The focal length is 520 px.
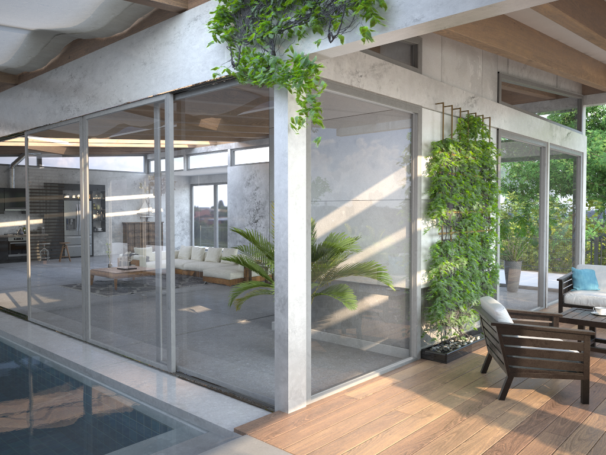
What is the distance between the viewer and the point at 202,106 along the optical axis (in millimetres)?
4847

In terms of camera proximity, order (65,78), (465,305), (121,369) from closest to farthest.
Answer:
(121,369) → (465,305) → (65,78)

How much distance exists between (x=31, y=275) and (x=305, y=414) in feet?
17.3

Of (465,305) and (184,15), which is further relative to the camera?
(465,305)

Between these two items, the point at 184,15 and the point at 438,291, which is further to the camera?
the point at 438,291

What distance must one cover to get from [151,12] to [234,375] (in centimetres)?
363

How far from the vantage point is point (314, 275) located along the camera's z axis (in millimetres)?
4336

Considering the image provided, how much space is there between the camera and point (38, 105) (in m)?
7.16

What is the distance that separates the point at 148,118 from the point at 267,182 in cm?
179

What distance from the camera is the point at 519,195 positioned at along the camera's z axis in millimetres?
7656

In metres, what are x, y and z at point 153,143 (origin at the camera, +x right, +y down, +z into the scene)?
(-1.50, -0.84, 5.27)

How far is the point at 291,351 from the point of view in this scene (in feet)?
13.3

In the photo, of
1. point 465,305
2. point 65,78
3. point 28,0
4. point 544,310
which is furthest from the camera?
point 544,310

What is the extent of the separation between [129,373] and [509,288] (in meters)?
5.19

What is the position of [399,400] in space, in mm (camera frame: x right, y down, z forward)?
(801, 1429, 4347)

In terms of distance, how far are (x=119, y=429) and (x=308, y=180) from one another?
239 centimetres

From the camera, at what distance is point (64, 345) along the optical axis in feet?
20.4

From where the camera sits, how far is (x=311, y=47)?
3799mm

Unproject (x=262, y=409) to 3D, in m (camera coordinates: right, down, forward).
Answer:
(-0.33, 1.46, 4.23)

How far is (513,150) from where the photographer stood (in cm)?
746

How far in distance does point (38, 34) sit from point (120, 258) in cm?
285

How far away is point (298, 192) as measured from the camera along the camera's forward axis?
13.4 feet

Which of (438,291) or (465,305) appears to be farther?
(465,305)
